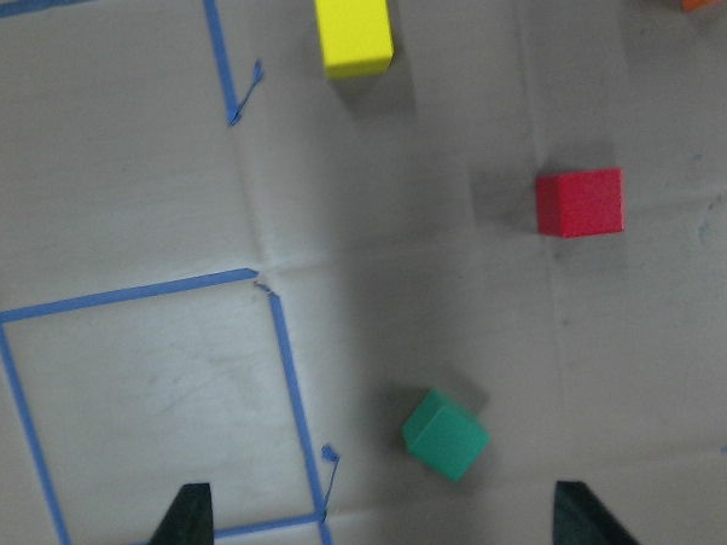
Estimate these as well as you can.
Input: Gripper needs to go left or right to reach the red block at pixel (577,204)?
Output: right
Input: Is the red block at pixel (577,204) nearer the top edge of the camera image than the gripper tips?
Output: yes
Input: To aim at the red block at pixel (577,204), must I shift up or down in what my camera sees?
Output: up
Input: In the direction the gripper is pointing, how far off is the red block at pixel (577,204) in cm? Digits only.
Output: 27.9
